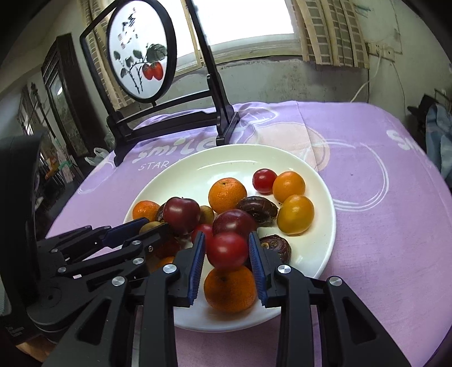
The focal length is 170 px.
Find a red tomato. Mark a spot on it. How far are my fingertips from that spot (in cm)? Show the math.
Where the fingertips would meet: pixel (228, 240), depth: about 12.9 cm
Red tomato: pixel (226, 253), depth: about 11.6 cm
Forward = object depth - fingertip depth = 11.6 - 12.9 = -1.3 cm
Right of the fingertips: about -0.1 cm
Down from the fingertips: about 0.6 cm
Distance = sqrt(forward^2 + right^2 + down^2) = sqrt((-1.3)^2 + (-0.1)^2 + 0.6^2) = 1.4 cm
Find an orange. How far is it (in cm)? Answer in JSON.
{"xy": [229, 291], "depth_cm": 11.6}
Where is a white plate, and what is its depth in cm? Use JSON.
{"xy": [192, 176], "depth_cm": 27.5}
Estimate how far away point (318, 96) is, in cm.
75.6
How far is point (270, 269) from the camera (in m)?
0.079
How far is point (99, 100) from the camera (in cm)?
104.3
